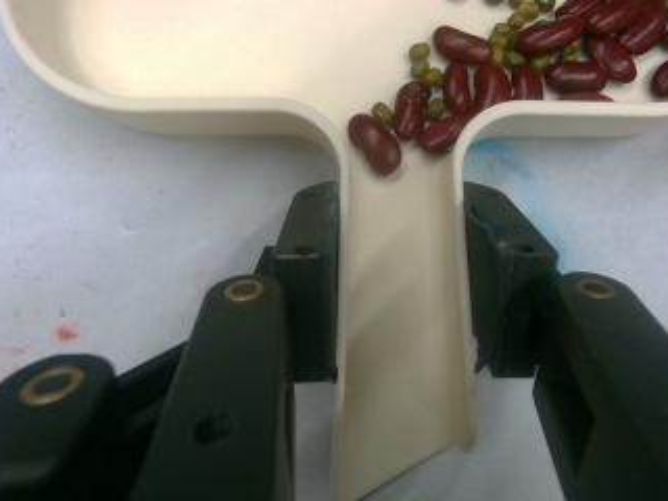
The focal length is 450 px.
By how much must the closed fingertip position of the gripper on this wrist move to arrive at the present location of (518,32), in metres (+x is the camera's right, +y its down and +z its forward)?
(0.033, -0.051, 0.004)

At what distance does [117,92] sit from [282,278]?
76 mm

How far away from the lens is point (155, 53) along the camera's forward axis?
0.118 metres

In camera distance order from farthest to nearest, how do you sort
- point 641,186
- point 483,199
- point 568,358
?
point 641,186
point 483,199
point 568,358

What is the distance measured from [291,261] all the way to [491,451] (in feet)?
0.220

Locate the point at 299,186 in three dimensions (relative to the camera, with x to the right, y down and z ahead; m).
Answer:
(-0.008, -0.015, 0.106)

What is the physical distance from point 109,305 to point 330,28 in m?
0.089

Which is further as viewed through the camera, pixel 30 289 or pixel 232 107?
pixel 30 289

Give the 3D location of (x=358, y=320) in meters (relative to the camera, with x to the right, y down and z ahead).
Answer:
(0.005, 0.015, 0.098)

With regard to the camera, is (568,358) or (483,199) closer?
(568,358)

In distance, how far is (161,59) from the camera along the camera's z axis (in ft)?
0.386

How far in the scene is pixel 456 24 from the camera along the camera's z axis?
0.120m

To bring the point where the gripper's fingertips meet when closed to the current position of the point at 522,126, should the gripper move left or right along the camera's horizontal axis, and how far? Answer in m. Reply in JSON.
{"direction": "right", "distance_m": 0.028}

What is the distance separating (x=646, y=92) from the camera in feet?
0.342

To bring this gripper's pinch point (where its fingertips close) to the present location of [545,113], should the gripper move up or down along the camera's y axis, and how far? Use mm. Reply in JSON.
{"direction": "up", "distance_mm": 23}

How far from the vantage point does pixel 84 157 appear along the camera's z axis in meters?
0.119

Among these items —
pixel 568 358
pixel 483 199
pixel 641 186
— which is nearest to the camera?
pixel 568 358

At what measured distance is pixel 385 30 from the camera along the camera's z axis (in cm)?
11.9

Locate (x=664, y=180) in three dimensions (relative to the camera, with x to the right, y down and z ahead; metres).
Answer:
(0.085, -0.018, 0.109)

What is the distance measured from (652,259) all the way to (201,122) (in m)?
0.111

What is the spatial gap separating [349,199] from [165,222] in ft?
0.151

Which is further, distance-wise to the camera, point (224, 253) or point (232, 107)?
point (224, 253)

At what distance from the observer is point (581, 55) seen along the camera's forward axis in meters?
0.108

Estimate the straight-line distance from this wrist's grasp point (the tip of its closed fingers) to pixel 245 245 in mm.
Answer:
36

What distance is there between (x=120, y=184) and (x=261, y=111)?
4.7 cm

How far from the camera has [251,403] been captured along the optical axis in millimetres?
49

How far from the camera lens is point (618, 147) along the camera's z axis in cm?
11.0
